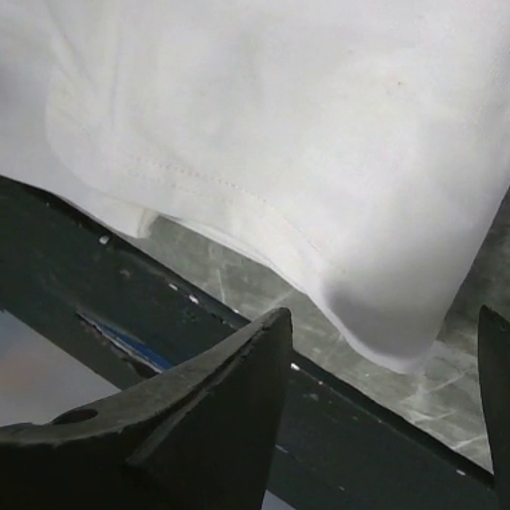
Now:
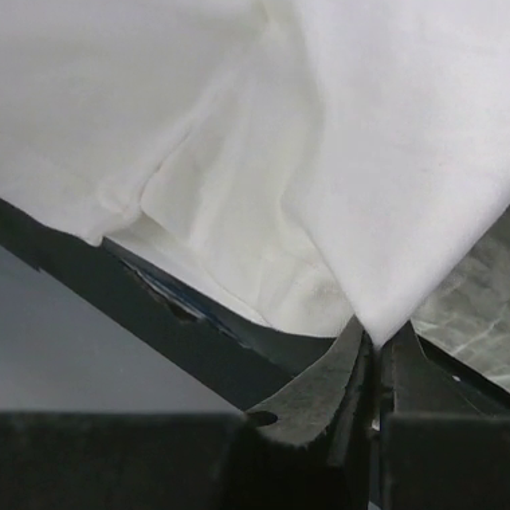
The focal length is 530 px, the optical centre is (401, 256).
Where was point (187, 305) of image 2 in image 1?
[151, 362]
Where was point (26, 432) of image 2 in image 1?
on the gripper
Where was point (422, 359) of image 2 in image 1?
on the gripper
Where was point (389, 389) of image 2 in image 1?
on the gripper
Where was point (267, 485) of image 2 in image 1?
on the gripper
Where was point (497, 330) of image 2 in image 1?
hidden
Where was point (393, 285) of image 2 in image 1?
moved
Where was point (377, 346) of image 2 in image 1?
on the gripper
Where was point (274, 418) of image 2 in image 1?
on the gripper
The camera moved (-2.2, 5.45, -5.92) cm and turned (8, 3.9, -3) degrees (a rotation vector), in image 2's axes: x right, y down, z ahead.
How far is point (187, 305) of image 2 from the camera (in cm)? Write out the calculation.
Same point in image 1: (151, 362)
Lens distortion: small
Corrected for the turn = (151, 362) rotated by (-8, -3.9, 3) degrees = (87, 432)
Shift in y = 432 - 305 = 127 px
Pixels from centre = 432 - 256 = 176 px
Depth = (focal length * move down - pixels from centre * move ahead) / shift = (530 * 5.45 - 176 * (-5.92)) / 127 = (2888.5 - (-1041.92)) / 127 = 3930.42 / 127 = 30.9 cm
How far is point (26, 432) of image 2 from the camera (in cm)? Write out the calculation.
Same point in image 1: it moves with the camera, so can't triangulate
Estimated depth ≈ 3.3 cm
